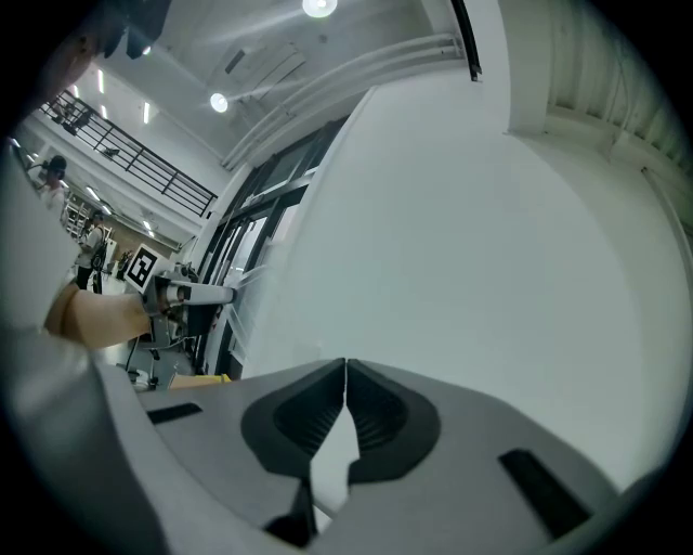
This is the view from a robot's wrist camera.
From the lens, the point at (449,308) is about 40.5 centimeters away.
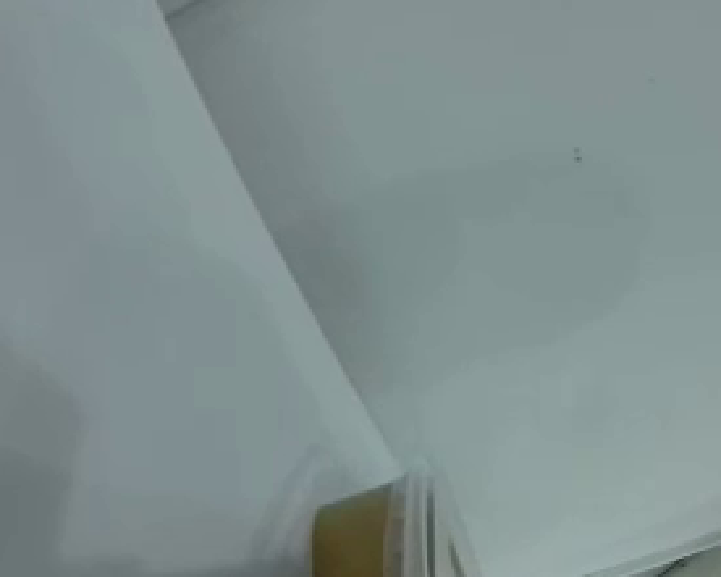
From the lens, the point at (591,407) is about 46.2 centimeters away.
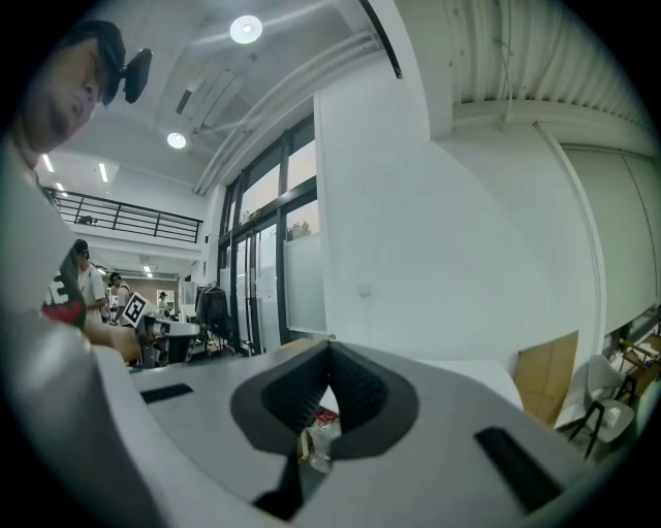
From the lens, the point at (237,235) is about 285.4 centimeters away.
